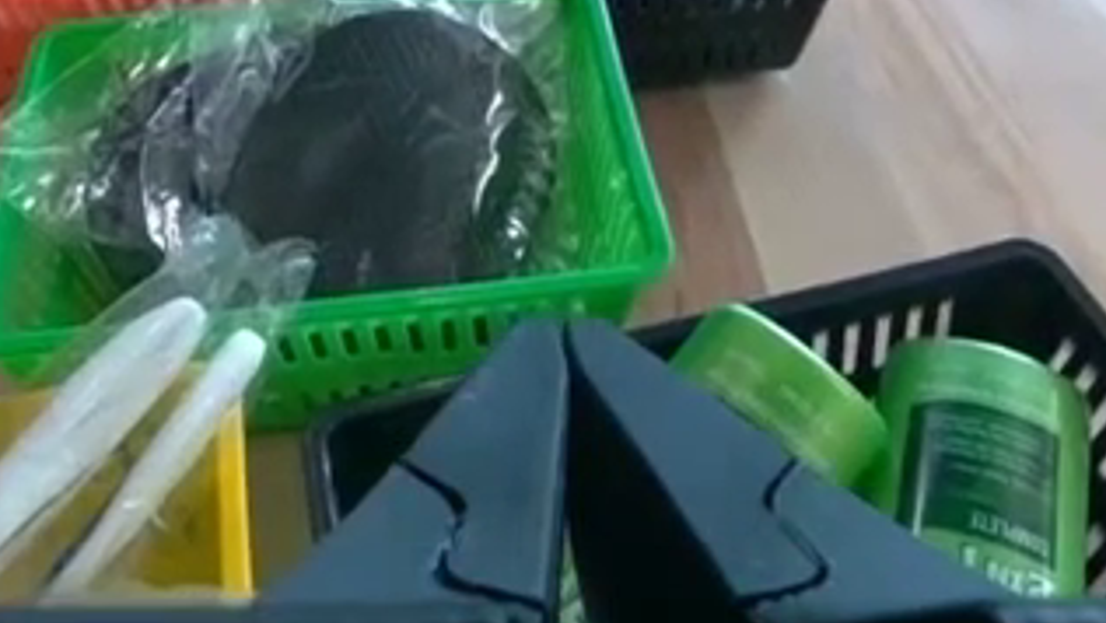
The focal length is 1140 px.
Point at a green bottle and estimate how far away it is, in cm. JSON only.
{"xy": [985, 477], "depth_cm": 19.5}
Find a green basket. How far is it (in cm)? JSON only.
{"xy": [379, 341], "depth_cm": 24.1}
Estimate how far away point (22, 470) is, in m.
0.186
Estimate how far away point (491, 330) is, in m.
0.237
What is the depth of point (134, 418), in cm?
19.2
